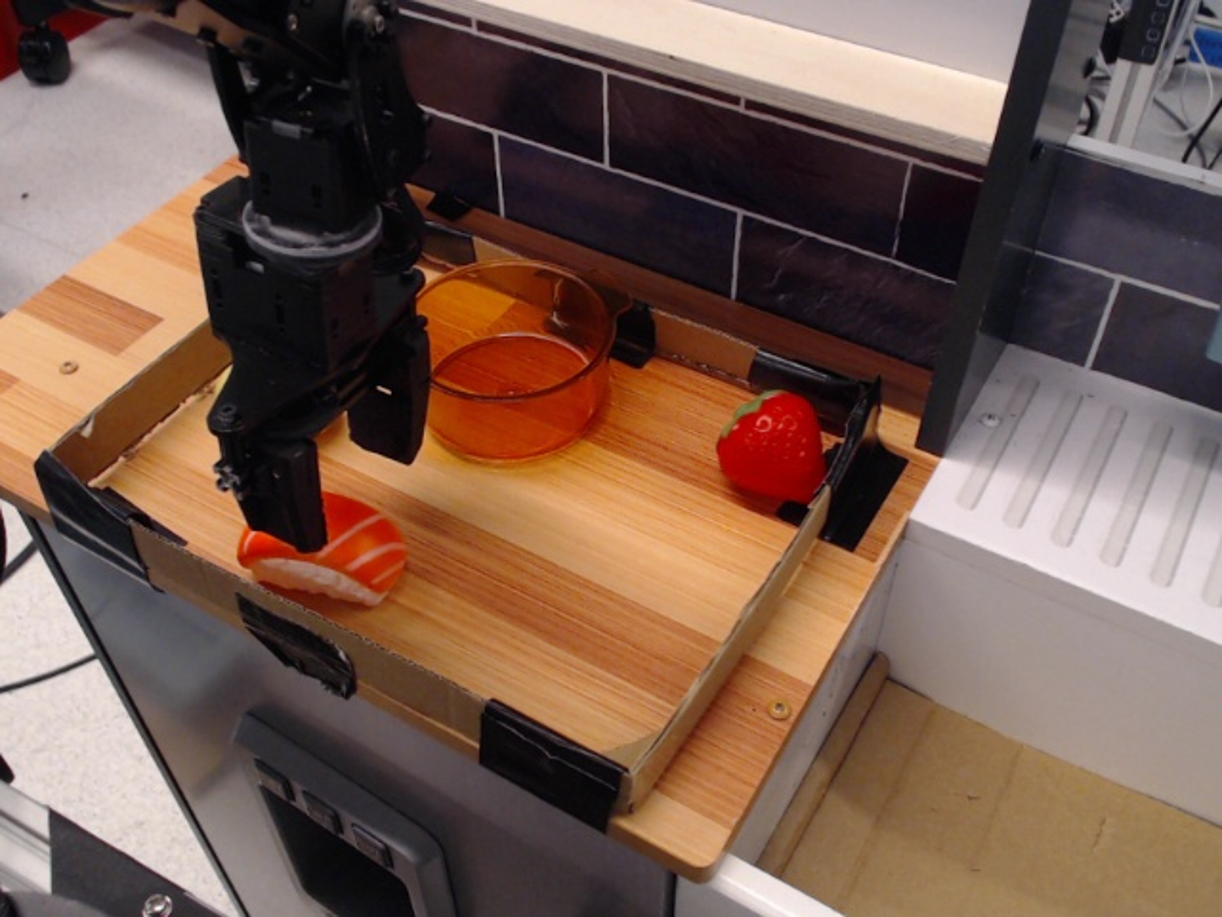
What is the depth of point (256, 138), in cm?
32.1
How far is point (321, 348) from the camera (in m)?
0.356
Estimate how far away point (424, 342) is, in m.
0.407
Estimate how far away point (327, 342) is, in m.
0.356
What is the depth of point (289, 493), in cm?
36.2
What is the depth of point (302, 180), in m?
0.325
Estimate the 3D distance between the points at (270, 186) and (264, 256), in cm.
2.3
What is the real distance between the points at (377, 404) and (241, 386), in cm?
7.4
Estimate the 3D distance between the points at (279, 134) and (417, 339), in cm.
10.2
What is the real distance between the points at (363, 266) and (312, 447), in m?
0.059
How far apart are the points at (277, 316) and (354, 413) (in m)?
0.079
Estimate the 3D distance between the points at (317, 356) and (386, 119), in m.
0.077
